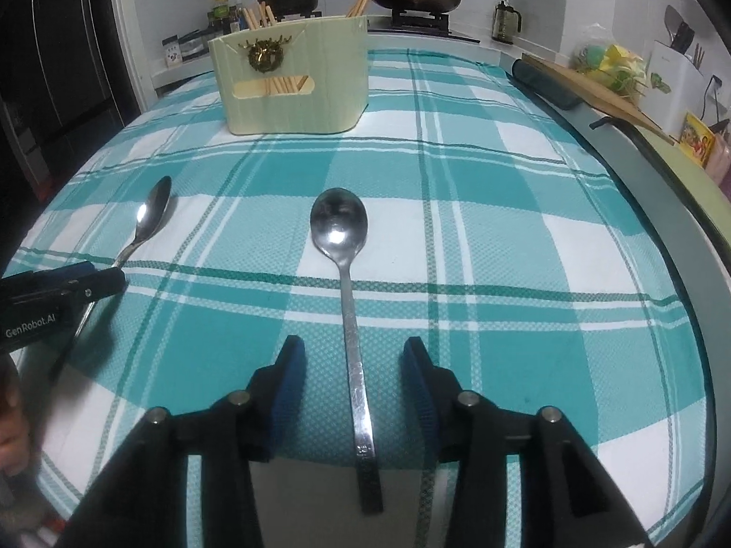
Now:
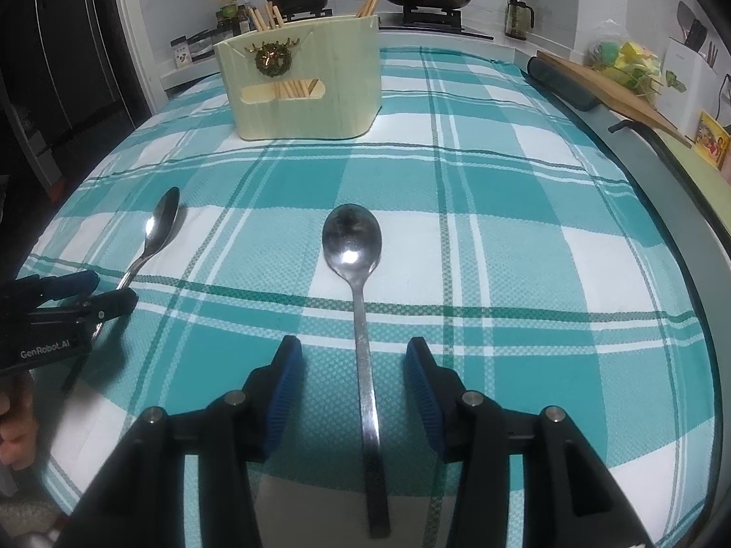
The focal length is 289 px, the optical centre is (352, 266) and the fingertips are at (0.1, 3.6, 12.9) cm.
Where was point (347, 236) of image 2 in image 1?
[334, 218]
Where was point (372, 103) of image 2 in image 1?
[359, 100]
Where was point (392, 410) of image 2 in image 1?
[380, 383]
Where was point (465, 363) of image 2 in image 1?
[450, 337]
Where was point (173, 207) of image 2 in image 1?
[164, 196]
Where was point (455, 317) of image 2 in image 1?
[439, 294]
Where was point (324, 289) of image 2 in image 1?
[312, 269]
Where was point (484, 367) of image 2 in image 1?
[469, 341]
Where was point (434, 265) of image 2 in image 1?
[418, 246]
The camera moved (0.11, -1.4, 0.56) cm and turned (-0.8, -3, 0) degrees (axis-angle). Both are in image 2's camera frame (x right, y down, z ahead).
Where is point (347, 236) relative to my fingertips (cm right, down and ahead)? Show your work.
Match in image 1: (334, 218)
Lens distortion: small
Corrected for the turn = (334, 218) rotated by (0.8, 3, 0) degrees = (349, 214)
Parallax in y = 214 − 236 = -22 px
Pixels from centre = 214 − 266 = -52 px
Depth = (focal length × move down − pixels from centre × move ahead) / parallax = (289 × (-1.4) − (-52) × 0.56) / (-22) = (-404.6 − (-29.12)) / (-22) = -375.48 / (-22) = 17.1 cm
Right of the camera = (x − centre x) × depth / focal length = (347 − 352) × 17.1 / 289 = -0.3 cm
Down from the camera = (y − centre y) × depth / focal length = (236 − 266) × 17.1 / 289 = -1.8 cm
Offset = (right, down, depth) − fingertips = (-0.3, -1.8, 17.1) − (0.1, 3.6, 12.9) = (-0.4, -5.4, 4.2) cm
If I closed now, would that point be between the fingertips? no
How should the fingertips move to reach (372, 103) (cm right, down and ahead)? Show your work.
Match in image 1: (359, 100)
Lens distortion: too large to triangulate
Depth ≈ 28.1 cm
Right of the camera ≈ 2.2 cm
Down from the camera ≈ -17.9 cm
Offset = (right, down, depth) − fingertips = (2.2, -17.9, 28.1) − (0.1, 3.6, 12.9) = (2.1, -21.5, 15.2) cm
If I closed now, would that point be between the fingertips? no
